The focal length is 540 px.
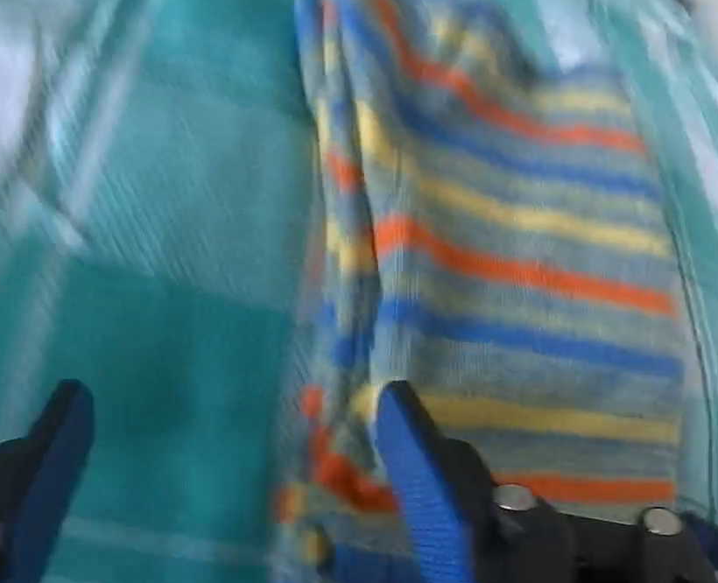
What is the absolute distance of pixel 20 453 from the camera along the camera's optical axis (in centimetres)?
7.5

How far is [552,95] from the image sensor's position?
267 mm

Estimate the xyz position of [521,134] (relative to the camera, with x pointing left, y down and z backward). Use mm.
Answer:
(-80, -72, -241)

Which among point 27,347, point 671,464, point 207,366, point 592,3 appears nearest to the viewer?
point 27,347

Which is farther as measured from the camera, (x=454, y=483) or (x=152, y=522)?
(x=152, y=522)

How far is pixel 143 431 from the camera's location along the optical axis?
0.402 ft

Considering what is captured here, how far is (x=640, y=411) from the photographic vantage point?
0.19 metres

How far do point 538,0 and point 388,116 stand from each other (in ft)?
0.82

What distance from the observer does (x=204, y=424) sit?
13.1 cm

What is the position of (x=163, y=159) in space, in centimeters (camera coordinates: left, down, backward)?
(5.9, -4.0, -15.2)

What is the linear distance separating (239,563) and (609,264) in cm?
18.5

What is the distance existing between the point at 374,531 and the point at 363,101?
14.6 cm

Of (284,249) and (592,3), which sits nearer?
(284,249)

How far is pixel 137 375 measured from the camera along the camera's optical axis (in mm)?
127

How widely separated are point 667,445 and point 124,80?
0.25m

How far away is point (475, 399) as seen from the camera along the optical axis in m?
0.17

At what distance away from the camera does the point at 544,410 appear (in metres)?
0.18

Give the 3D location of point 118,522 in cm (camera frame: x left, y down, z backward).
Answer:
(5.4, 5.7, -11.1)

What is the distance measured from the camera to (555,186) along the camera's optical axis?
230 millimetres

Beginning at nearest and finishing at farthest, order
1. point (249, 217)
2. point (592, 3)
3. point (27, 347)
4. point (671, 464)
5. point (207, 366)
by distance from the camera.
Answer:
1. point (27, 347)
2. point (207, 366)
3. point (249, 217)
4. point (671, 464)
5. point (592, 3)

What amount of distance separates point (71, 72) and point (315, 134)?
8.8 cm

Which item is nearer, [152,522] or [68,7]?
[152,522]

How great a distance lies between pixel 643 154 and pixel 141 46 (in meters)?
0.25
